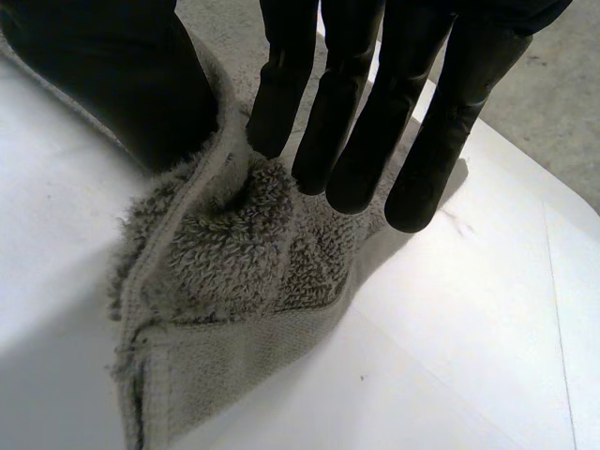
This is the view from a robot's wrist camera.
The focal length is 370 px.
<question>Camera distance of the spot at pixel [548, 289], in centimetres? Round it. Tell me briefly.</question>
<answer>Its depth is about 30 cm.</answer>
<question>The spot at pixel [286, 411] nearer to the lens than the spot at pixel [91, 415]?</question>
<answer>No</answer>
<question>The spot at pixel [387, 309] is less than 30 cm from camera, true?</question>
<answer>Yes</answer>
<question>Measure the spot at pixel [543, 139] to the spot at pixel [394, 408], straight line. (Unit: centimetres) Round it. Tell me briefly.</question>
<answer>About 59 cm, straight-line.</answer>
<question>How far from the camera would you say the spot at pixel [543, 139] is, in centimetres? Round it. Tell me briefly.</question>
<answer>The spot at pixel [543, 139] sits about 58 cm away.</answer>
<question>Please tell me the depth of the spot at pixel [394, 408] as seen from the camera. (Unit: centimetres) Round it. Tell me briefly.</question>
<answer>It's roughly 16 cm from the lens.</answer>
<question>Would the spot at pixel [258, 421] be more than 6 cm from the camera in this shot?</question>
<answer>Yes</answer>
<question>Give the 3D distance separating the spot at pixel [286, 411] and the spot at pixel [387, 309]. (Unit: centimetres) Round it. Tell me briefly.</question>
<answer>About 8 cm, straight-line.</answer>
